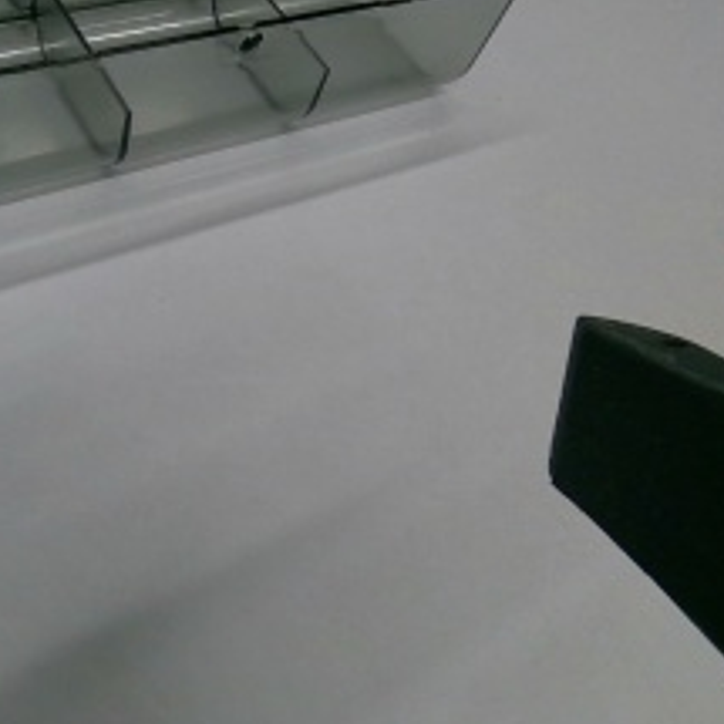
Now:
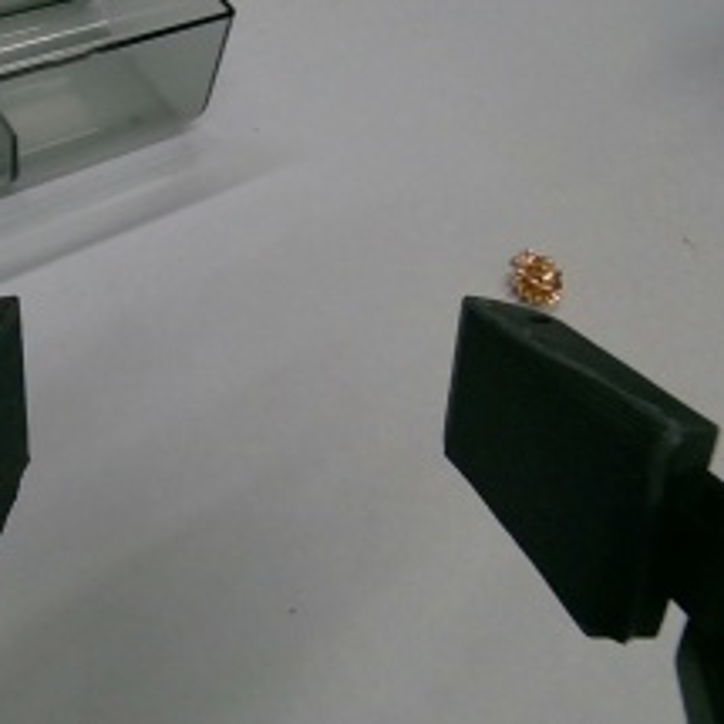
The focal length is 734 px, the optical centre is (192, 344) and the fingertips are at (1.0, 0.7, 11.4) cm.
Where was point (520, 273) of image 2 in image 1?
out of view
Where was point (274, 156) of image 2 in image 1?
[518, 123]
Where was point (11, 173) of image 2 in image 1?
[308, 107]
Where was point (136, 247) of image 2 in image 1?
[403, 188]
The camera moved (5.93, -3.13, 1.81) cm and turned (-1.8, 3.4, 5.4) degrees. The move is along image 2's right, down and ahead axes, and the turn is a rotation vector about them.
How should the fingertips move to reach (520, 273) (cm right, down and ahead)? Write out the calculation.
Same point in image 1: out of view, so can't triangulate
Depth by eye ≈ 21.4 cm
Right of the camera = (x - centre x) · depth / focal length = (520 - 192) · 21.4 / 734 = 9.6 cm
Down from the camera = (y - centre y) · depth / focal length = (273 - 344) · 21.4 / 734 = -2.1 cm
Offset = (right, down, depth) - fingertips = (9.6, -2.1, 21.4) - (1.0, 0.7, 11.4) = (8.6, -2.8, 10.0) cm
Between the fingers? no
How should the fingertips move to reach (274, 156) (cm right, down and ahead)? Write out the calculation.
Same point in image 1: (518, 123)
Lens distortion: small
Corrected for the turn = (518, 123) rotated by (1.8, -3.4, -5.4) degrees = (448, 76)
Parallax in x = 448 - 274 = 174 px
Pixels from centre = 448 - 192 = 256 px
Depth = (focal length · move right - pixels from centre · move ahead) / parallax = (734 · 5.93 - 256 · 1.81) / 174 = (4352.62 - 463.36) / 174 = 3889.26 / 174 = 22.4 cm
Right of the camera = (x - centre x) · depth / focal length = (274 - 192) · 22.4 / 734 = 2.5 cm
Down from the camera = (y - centre y) · depth / focal length = (156 - 344) · 22.4 / 734 = -5.7 cm
Offset = (right, down, depth) - fingertips = (2.5, -5.7, 22.4) - (1.0, 0.7, 11.4) = (1.5, -6.4, 11.0) cm
Between the fingers? no
